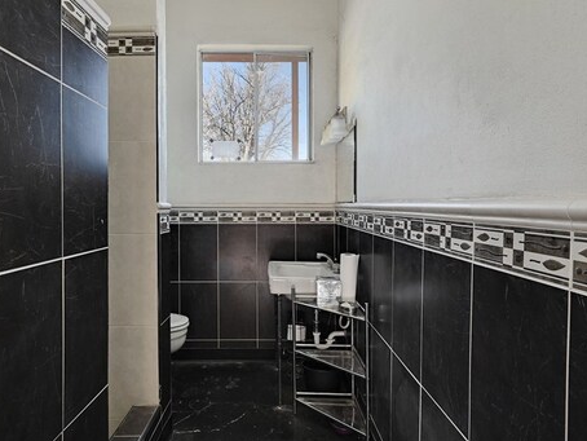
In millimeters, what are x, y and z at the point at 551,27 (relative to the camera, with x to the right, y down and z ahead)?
(461, -348, 806)

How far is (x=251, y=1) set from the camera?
3192 millimetres

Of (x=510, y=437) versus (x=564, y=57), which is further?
(x=510, y=437)

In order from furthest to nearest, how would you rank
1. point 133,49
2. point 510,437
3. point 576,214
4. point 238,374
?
point 238,374, point 133,49, point 510,437, point 576,214

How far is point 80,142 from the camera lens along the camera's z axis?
1.07m

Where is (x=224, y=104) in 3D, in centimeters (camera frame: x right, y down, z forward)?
(-54, -91, 332)

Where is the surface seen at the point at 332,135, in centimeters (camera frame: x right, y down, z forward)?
(25, -55, 279)

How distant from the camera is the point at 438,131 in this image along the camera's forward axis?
1.33 meters

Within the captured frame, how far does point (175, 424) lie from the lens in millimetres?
2322

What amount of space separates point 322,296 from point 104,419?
1382 mm

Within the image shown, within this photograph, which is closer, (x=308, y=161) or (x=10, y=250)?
(x=10, y=250)

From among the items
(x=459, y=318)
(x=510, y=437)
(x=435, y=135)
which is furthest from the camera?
(x=435, y=135)

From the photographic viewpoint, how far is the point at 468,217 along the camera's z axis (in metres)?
1.09

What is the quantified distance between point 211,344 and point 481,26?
2.82 metres

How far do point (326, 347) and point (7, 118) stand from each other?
2096 millimetres

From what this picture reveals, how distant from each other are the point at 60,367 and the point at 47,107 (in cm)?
59

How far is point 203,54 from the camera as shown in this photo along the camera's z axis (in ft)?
10.7

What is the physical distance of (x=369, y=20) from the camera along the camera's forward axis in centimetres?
223

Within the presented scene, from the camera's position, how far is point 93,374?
1173mm

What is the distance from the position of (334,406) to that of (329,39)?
2509 millimetres

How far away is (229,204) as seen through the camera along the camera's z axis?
3.24m

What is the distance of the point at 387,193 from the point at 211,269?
5.73ft

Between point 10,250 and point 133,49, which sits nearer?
point 10,250
